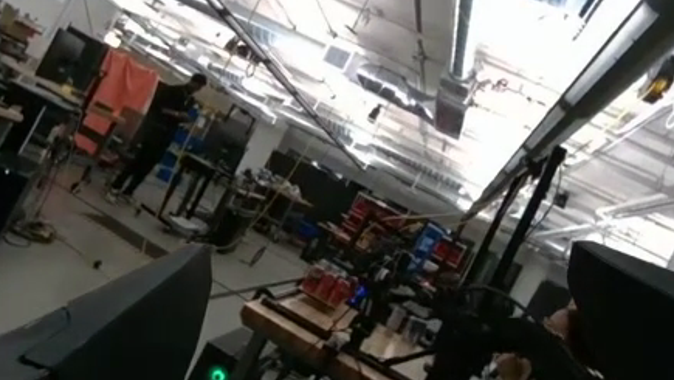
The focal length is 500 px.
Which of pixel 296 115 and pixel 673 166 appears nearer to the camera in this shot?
pixel 673 166

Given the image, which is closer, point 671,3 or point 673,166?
point 671,3

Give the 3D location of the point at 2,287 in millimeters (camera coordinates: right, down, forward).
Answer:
(-1914, 558, 2909)

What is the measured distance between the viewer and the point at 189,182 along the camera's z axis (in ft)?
19.65

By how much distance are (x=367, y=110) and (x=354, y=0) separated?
154.5cm

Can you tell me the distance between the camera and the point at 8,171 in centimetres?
313.6

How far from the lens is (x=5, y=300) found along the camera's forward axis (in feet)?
9.19

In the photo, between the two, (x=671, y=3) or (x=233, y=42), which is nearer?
(x=671, y=3)

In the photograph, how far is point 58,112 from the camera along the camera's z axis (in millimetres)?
3952

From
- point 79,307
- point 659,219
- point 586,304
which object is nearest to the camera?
point 79,307

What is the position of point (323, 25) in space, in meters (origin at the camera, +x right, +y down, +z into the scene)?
(-0.140, -1.703, 5.172)

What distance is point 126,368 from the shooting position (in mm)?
74

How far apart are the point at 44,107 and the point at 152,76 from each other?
1.72m

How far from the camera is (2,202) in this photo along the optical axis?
10.325 feet

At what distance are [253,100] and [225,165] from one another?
81.7 centimetres

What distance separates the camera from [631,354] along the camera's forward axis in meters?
0.09

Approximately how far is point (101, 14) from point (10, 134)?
80.74 inches

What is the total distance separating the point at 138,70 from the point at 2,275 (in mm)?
2933

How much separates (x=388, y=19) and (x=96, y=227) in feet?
10.78

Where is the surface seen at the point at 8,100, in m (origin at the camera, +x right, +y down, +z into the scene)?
(-2.390, -0.656, 3.672)

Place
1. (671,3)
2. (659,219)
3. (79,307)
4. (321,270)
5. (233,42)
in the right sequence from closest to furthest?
(79,307), (671,3), (321,270), (659,219), (233,42)

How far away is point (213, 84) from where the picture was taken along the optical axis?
578.7cm

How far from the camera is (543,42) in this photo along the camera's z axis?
3.19 meters
